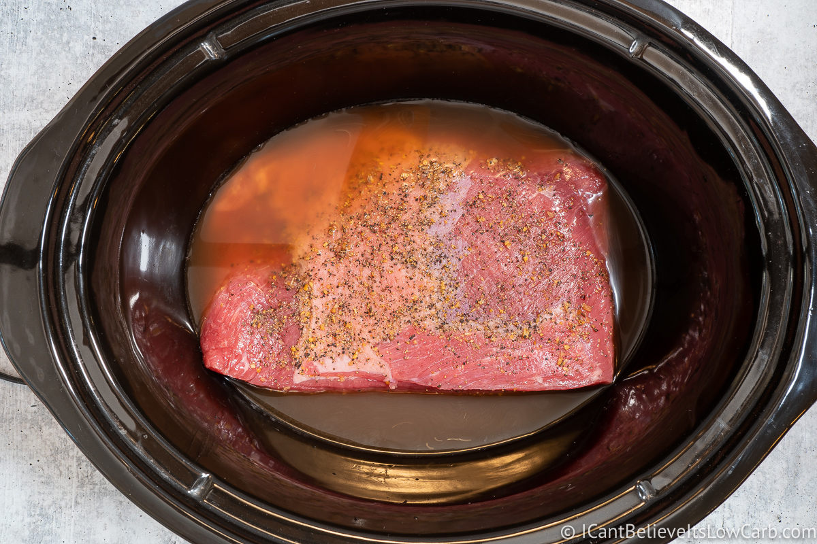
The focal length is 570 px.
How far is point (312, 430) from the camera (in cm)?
30.9
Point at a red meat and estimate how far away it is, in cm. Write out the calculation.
Location: (433, 283)
Edge pixels: (201, 336), (606, 248)
Size in the image = √((606 - 201)² + (336 - 248)²) = 414 px
True size ≈ 21.5 cm
Distance = focal length · true size / size in the image = 570 · 21.5 / 414 = 29.6 cm
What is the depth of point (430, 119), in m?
0.311
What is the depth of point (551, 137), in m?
0.306
